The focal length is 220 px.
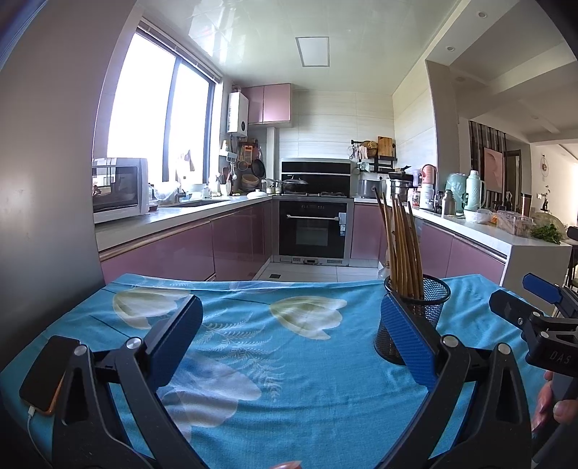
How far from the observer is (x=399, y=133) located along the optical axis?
242.2 centimetres

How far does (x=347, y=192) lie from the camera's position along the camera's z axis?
275.3 cm

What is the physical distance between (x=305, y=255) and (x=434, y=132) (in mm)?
1916

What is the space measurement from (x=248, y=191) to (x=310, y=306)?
2.617 metres

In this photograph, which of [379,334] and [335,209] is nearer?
[379,334]

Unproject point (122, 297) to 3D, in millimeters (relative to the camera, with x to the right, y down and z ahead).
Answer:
(-338, 129, 336)

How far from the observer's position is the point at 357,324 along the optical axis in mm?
322

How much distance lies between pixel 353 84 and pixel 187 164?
7.553ft

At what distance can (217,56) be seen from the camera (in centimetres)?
168.8

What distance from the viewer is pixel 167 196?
54.77 inches

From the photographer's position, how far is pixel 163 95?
1.379 meters

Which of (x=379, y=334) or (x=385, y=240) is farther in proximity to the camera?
(x=385, y=240)

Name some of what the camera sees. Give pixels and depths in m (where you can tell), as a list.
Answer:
- refrigerator wall (43, 180)
- oven (314, 230): 2.510 m
- phone (44, 373)
- cup (419, 311)

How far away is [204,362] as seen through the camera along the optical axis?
0.227 m

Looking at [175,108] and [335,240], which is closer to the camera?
[175,108]

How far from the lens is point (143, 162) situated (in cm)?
74.9

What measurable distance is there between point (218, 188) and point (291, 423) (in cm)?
239.9

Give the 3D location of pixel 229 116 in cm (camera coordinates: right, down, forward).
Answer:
(-73.9, -139.4, 233.0)
